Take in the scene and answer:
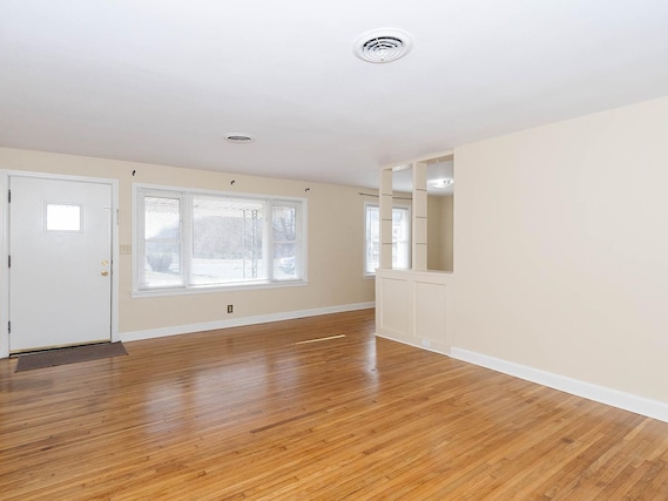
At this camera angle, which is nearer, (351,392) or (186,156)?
(351,392)

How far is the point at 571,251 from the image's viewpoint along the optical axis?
129 inches

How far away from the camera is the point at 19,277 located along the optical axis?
4495mm

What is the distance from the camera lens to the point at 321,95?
277 centimetres

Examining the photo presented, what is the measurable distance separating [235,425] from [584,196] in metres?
3.19

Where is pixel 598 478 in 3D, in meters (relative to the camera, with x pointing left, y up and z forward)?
(-1.40, -1.21, 2.07)

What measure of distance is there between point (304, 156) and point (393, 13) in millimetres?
2998

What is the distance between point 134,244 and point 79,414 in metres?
2.63

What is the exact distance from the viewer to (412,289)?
15.6ft

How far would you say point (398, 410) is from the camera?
295 centimetres

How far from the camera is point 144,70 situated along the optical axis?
94.6 inches

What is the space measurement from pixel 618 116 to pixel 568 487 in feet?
8.62

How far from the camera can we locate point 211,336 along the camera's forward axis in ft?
17.5

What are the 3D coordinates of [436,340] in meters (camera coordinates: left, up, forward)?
(-1.16, -1.02, 4.49)

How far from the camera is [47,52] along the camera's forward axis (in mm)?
2177

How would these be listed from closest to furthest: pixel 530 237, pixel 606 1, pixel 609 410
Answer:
pixel 606 1, pixel 609 410, pixel 530 237

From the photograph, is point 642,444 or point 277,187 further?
point 277,187

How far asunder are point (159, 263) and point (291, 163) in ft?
7.33

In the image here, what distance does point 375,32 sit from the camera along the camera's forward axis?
1.94 metres

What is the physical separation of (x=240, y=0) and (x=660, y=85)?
2664 mm

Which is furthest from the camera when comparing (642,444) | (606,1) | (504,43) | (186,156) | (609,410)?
(186,156)

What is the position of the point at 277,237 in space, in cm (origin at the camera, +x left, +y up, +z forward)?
(90, 21, 642)

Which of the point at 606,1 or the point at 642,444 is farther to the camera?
the point at 642,444
